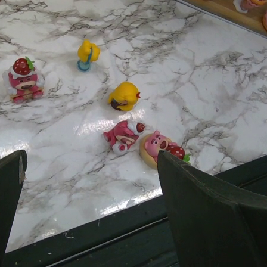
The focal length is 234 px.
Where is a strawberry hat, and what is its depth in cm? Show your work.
Position in the image: (21, 67)
Edge pixels: (11, 69), (32, 65)
Apparent span = sqrt((32 - 11)**2 + (69 - 65)**2) = 21 px
Real span ~ 2.7 cm
Distance from the camera = focal length * real span / apparent span = 234 * 2.7 / 21 = 30.1 cm
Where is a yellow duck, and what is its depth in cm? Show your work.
Position in the image: (124, 95)
Edge pixels: (115, 88), (133, 106)
Apparent span = sqrt((133 - 115)**2 + (106 - 88)**2) = 25 px
Real span ~ 3.7 cm
Distance from the camera = focal length * real span / apparent span = 234 * 3.7 / 25 = 34.6 cm
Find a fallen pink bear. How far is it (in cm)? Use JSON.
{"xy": [123, 135], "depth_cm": 32.4}
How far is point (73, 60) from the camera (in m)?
0.379
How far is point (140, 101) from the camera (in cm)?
39.5
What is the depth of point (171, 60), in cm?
43.1
